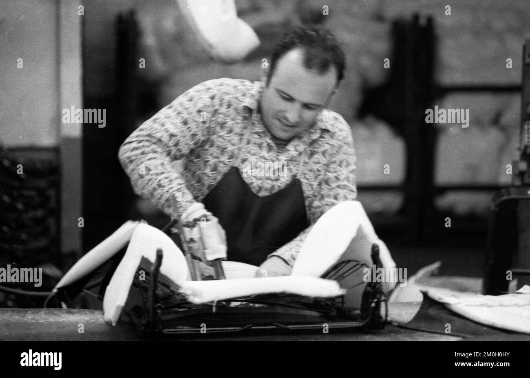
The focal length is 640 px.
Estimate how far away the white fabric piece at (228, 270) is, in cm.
300.0
